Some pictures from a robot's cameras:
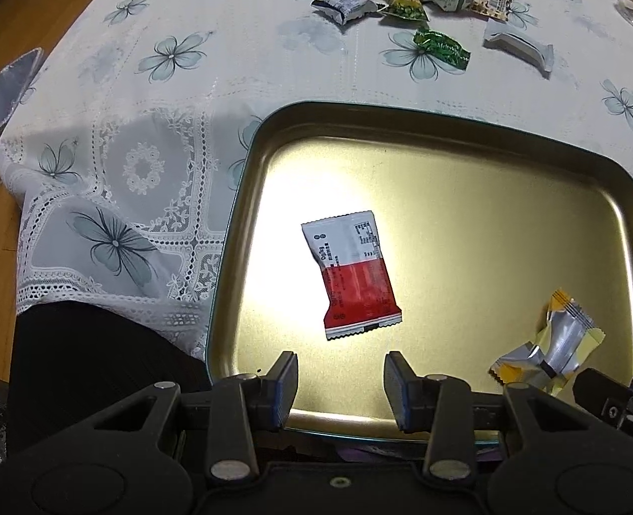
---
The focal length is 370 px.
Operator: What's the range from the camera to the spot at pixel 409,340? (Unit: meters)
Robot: 0.223
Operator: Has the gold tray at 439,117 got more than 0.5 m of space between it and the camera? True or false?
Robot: False.
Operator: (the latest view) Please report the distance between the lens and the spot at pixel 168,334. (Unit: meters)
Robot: 0.209
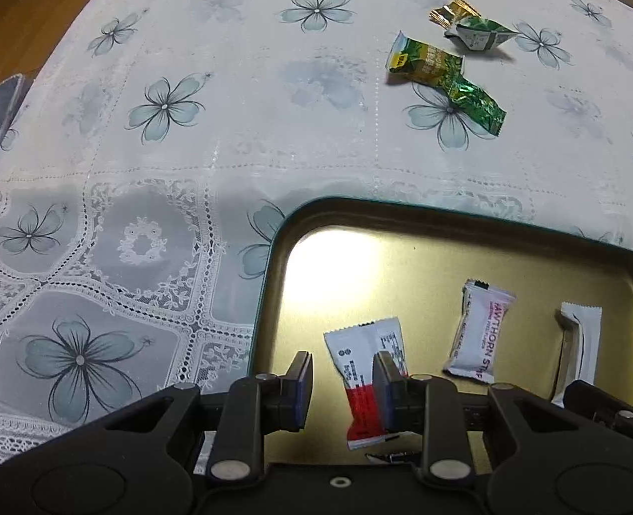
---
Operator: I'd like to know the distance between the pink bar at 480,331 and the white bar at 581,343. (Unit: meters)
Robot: 0.079
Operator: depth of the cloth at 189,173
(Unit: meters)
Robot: 0.283
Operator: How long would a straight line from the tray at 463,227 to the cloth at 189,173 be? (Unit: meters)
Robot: 0.213
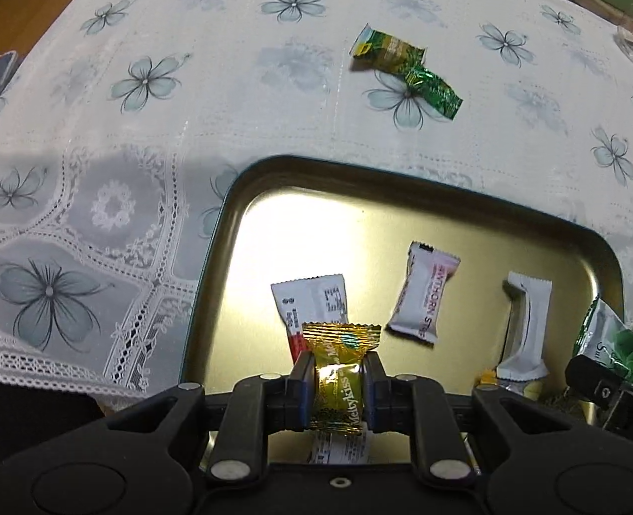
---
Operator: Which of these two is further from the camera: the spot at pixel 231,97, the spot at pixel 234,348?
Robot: spot at pixel 231,97
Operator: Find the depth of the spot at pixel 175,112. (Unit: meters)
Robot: 0.300
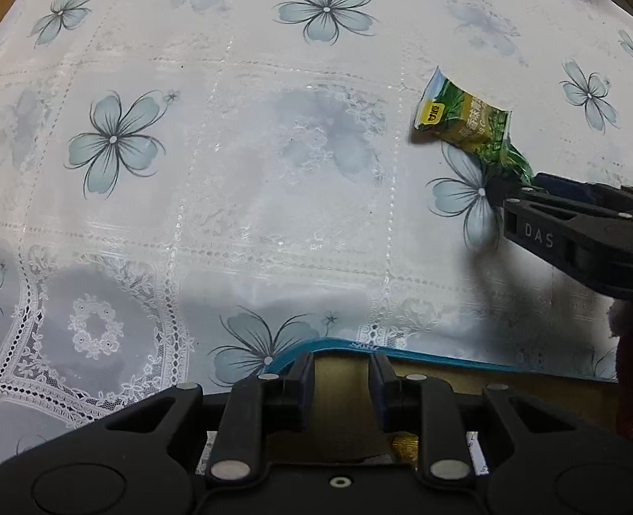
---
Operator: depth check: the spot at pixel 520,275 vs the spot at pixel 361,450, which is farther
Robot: spot at pixel 520,275
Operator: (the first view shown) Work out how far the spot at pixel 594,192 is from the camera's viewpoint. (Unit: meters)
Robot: 0.248
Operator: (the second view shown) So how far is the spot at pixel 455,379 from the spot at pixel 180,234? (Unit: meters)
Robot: 0.234
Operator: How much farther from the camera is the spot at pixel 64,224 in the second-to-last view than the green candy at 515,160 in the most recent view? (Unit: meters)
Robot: 0.053
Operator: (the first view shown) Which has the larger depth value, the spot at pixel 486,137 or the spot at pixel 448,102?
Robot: spot at pixel 448,102
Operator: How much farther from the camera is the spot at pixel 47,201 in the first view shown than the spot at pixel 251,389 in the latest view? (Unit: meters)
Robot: 0.122
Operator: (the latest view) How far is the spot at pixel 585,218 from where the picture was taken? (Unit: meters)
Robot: 0.125
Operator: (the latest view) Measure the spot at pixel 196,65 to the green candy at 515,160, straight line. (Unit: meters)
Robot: 0.233
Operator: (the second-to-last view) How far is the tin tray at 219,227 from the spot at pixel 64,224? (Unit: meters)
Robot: 0.168
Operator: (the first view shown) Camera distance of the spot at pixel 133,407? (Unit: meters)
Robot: 0.083
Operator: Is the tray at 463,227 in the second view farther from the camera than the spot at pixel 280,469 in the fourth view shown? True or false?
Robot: True.
